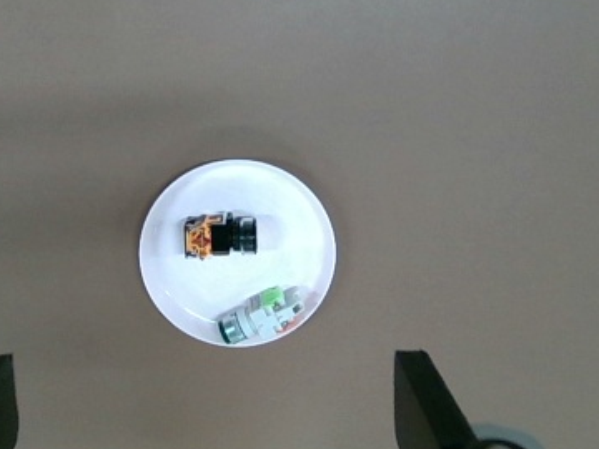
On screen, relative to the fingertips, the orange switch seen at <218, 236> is higher.
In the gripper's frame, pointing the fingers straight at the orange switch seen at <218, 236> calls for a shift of 1 cm to the left and 9 cm down.
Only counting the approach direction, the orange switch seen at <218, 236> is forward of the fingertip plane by 42 cm.
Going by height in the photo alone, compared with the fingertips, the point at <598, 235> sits higher.
